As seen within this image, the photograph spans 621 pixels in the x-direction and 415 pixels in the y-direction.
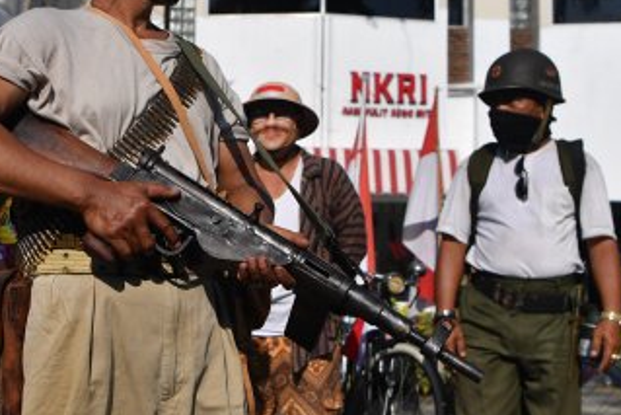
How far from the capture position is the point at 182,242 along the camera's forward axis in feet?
6.54

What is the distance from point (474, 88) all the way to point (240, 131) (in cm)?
1334

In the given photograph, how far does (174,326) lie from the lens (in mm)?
2074

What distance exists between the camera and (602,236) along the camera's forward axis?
4.29 m

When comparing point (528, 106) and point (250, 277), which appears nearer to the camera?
point (250, 277)

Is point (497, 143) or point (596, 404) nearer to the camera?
point (497, 143)

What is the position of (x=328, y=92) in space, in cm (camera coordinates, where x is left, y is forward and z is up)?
(-24, 1451, 170)

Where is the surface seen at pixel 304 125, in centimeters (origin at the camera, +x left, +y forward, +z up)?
(3, 486, 41)

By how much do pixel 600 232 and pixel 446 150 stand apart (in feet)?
36.2

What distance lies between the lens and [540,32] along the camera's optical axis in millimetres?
15395

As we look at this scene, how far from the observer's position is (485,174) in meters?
4.37

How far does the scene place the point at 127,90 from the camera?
2.12 meters

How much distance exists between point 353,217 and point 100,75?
2738 millimetres

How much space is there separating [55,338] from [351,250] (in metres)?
2.79

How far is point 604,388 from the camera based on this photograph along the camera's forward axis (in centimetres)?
571

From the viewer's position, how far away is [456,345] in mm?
4199

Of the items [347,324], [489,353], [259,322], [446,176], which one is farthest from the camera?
[446,176]

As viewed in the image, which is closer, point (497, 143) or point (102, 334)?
point (102, 334)

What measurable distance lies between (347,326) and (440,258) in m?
0.85

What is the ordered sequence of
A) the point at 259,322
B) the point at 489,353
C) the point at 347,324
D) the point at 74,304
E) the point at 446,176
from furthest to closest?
the point at 446,176, the point at 347,324, the point at 489,353, the point at 259,322, the point at 74,304

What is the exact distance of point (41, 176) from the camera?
1878 millimetres

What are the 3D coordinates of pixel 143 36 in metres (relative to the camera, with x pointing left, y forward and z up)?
(0.39, 2.26, 0.40)

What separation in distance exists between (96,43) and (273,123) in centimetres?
260
